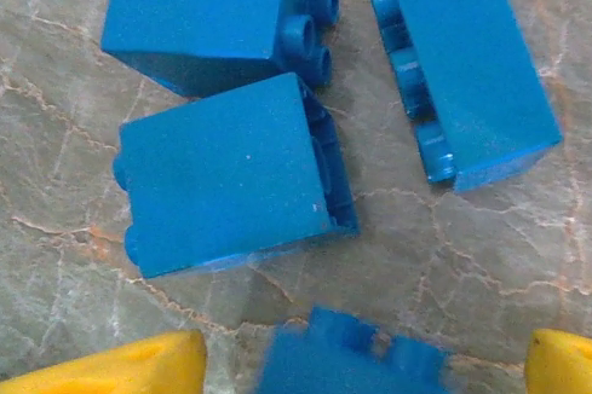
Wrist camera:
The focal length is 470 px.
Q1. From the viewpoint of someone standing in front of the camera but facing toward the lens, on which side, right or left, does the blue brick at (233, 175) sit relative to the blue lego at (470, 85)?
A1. right

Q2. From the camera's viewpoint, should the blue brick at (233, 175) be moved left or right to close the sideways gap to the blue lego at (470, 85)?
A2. right

